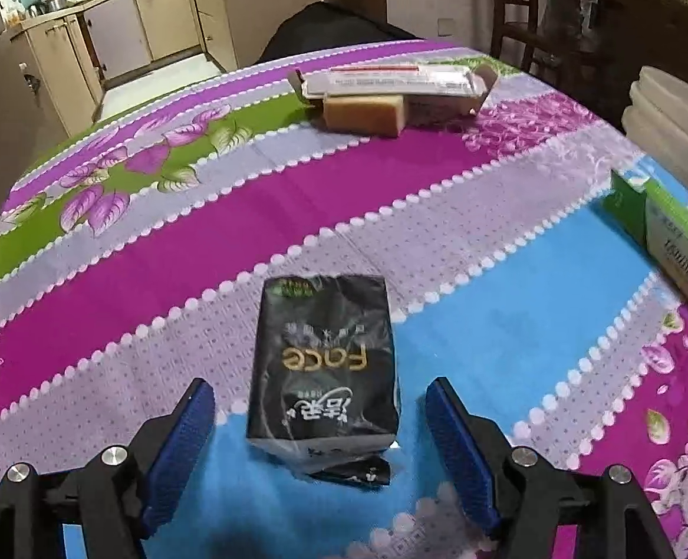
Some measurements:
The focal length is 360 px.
what is distance of point column 535, row 315 to the camera
A. 21 centimeters
B. 14 centimeters
B. 14 centimeters
what is distance of point column 607, row 407 to the camera
A. 8 centimeters
B. 11 centimeters
C. 5 centimeters
D. 4 centimeters
B. 11 centimeters
what is distance of point column 165, row 298 to the camera
A. 9 centimeters
B. 16 centimeters
B. 16 centimeters
what is distance of point column 589, row 421 to the camera
A. 6 centimeters
B. 11 centimeters
C. 20 centimeters
B. 11 centimeters
